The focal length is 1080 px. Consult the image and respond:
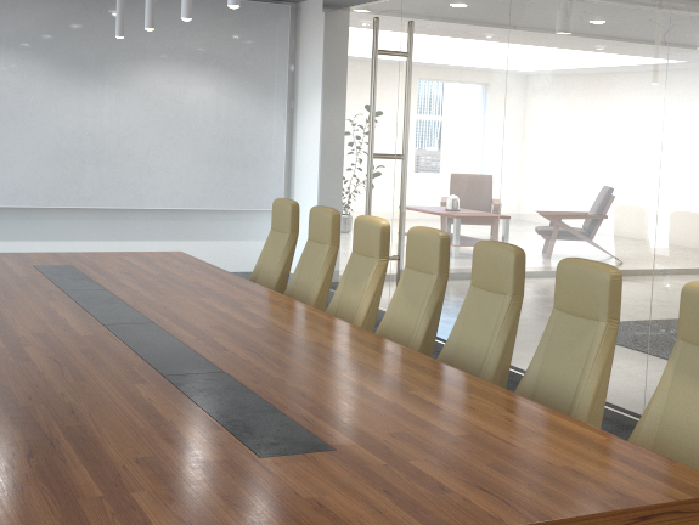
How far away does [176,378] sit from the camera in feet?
14.9

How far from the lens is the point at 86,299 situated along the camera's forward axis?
21.2 feet

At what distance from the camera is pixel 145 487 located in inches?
125

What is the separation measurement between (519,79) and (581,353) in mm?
4200

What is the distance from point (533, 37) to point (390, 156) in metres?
2.68

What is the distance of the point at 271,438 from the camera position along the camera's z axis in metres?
3.70

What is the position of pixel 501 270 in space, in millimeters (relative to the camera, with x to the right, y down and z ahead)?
(788, 42, 5546)

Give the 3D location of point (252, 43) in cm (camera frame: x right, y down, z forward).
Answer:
(-114, -259, 1283)

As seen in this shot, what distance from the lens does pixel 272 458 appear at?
347 cm

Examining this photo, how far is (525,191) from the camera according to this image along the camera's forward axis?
8530mm

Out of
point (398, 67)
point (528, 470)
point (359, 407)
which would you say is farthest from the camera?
point (398, 67)

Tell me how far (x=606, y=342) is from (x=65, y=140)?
342 inches

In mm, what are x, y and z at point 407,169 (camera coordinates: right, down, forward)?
(567, -901, 10423)

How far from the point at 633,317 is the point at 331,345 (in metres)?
2.84

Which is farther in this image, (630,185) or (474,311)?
(630,185)

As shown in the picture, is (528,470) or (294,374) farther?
(294,374)

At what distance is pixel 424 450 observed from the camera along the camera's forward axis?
3601 millimetres

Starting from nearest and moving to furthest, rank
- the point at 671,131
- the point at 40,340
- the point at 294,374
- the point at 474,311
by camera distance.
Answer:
the point at 294,374 → the point at 40,340 → the point at 474,311 → the point at 671,131

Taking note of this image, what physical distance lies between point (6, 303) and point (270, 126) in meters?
7.12

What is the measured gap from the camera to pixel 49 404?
4070 mm

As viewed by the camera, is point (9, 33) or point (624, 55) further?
point (9, 33)

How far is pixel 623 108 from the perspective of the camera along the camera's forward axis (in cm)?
738

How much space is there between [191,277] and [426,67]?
363 centimetres
